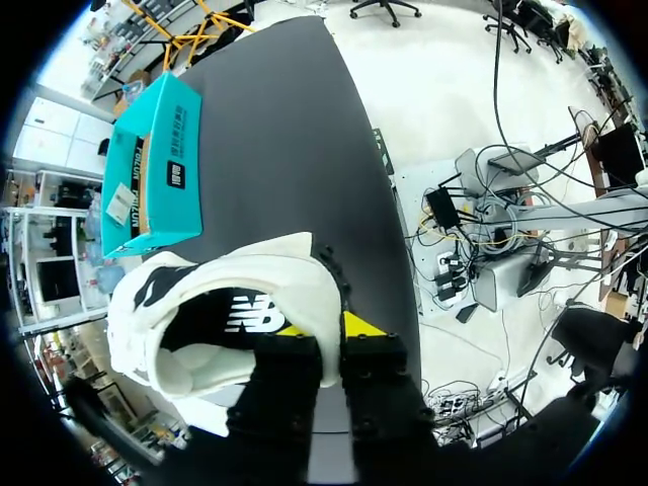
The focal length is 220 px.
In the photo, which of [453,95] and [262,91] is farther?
[453,95]

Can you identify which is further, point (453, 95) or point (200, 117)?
point (453, 95)

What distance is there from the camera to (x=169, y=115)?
31.4 cm

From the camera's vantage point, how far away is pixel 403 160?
1.071m

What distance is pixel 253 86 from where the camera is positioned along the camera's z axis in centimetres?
40.5

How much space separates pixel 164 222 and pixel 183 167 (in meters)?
0.142

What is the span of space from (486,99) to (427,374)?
1972mm

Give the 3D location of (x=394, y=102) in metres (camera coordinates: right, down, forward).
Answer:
(0.404, -0.835, 1.081)

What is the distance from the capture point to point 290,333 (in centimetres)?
9.0

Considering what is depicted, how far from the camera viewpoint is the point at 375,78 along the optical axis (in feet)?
3.598

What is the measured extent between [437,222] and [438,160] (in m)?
0.386

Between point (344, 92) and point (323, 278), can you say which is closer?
point (323, 278)

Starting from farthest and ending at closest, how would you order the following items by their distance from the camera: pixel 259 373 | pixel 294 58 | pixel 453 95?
pixel 453 95 → pixel 294 58 → pixel 259 373

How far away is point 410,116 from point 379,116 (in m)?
0.196

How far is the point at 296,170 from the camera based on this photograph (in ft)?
1.282

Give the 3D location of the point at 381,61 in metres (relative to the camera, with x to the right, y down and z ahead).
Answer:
(0.371, -1.252, 1.089)

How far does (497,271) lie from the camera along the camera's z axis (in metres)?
0.720

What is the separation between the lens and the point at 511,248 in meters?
0.754

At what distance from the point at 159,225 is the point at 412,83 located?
1.529m

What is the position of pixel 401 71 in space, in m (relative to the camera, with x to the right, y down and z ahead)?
(0.499, -1.147, 1.071)

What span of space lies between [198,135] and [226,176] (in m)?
0.172

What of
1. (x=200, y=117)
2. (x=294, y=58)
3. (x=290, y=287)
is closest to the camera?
(x=290, y=287)

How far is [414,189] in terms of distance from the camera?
99.4cm
